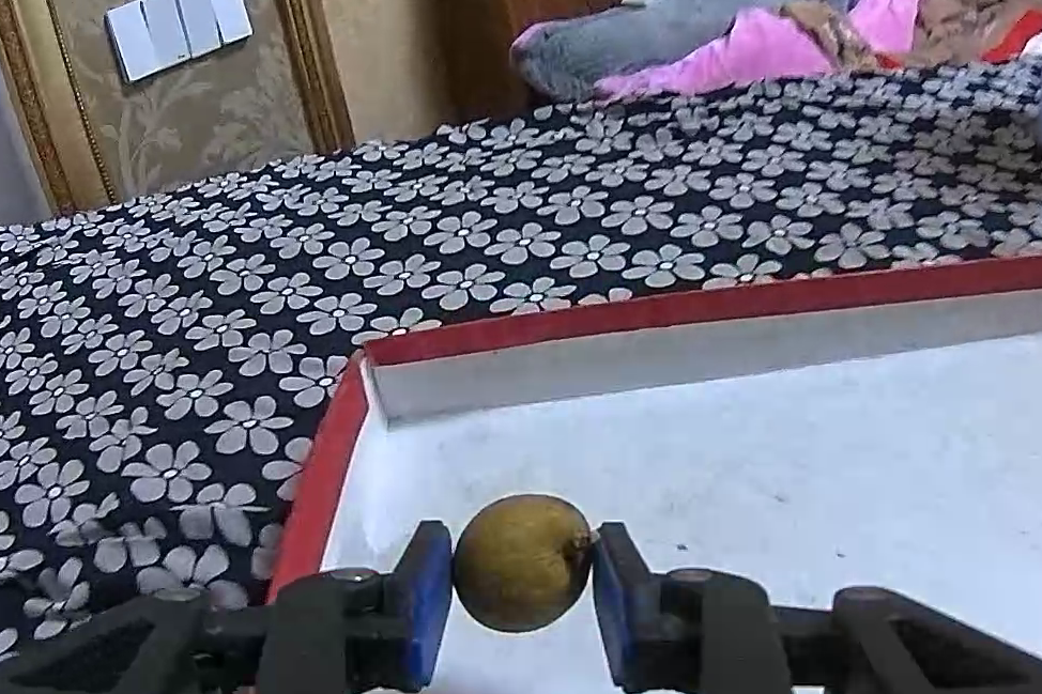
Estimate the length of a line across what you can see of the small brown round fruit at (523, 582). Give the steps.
True size ≈ 2.4 cm
Endpoints: (523, 495), (523, 632)
Size in pixels = 632 − 495 = 137 px
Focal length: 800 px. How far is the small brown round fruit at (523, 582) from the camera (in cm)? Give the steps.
Depth = focal length × true size ÷ size in pixels = 800 × 2.4 ÷ 137 = 14.0 cm
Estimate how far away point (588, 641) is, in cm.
20.1
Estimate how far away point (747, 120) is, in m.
0.490
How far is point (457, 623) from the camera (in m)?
0.210
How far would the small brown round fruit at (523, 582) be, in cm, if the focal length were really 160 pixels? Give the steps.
Depth = focal length × true size ÷ size in pixels = 160 × 2.4 ÷ 137 = 2.8 cm
